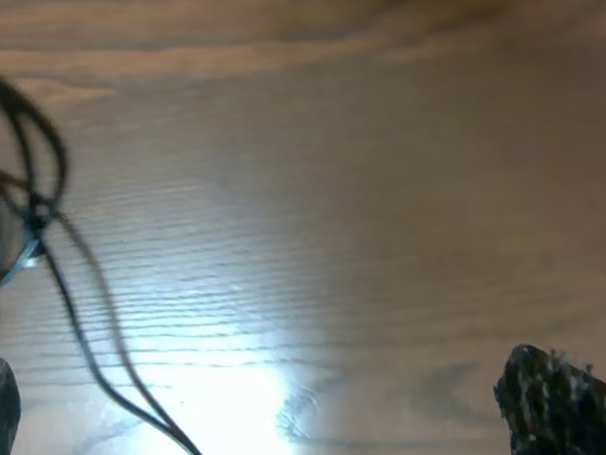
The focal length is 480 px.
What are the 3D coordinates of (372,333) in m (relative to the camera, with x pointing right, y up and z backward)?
(0.040, -0.064, -0.295)

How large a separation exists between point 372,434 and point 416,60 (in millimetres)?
225

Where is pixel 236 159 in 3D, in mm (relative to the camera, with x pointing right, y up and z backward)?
(-38, 38, -268)

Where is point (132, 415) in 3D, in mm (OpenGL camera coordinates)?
(-106, -118, -290)

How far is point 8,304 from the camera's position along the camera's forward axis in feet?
0.88

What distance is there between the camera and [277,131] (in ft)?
0.88

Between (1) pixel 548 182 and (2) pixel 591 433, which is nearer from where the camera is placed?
(2) pixel 591 433

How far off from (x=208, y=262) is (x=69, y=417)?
13.5 cm

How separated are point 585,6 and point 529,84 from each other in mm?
47

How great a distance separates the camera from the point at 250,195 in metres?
0.27

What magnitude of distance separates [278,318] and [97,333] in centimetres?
11.0

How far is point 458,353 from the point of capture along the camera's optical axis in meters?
0.30

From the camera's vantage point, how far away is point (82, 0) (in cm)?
24.4

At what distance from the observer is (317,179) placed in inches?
10.81

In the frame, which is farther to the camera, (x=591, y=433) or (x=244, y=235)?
(x=244, y=235)

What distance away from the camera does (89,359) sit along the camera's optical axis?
0.921 feet

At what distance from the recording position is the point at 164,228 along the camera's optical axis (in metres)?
0.27

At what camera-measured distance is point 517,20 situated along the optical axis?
0.27m

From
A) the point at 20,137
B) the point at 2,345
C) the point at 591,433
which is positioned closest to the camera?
the point at 591,433

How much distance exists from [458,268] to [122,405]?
22.0 centimetres

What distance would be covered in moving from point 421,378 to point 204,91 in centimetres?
21.3

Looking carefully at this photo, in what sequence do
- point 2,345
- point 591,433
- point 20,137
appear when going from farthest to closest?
1. point 2,345
2. point 20,137
3. point 591,433

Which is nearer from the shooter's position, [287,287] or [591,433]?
[591,433]
